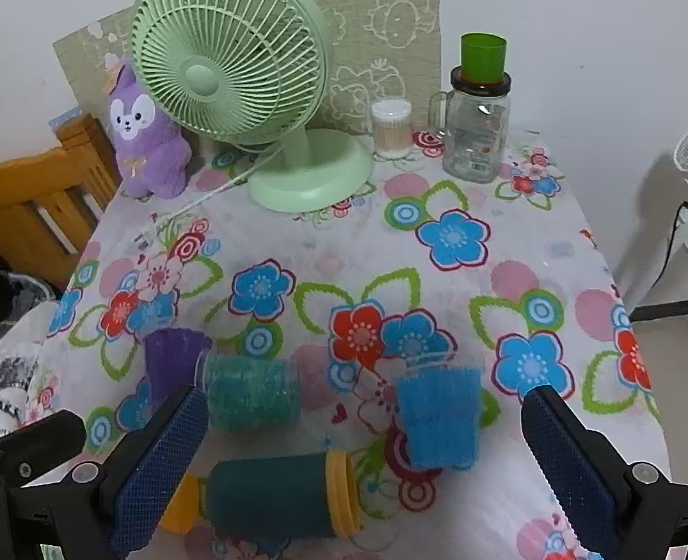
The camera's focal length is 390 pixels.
depth at the spot at (177, 90)	33 cm
estimated depth of the spot at (652, 229)	70 cm
depth of the spot at (337, 443)	31 cm
the spot at (353, 125) farther than the spot at (137, 248) by	8 cm
sensor-to-spot at (152, 479) distance	8 cm
camera range to the spot at (489, 312)	36 cm
the spot at (652, 229) to the spot at (137, 248) dist	103 cm
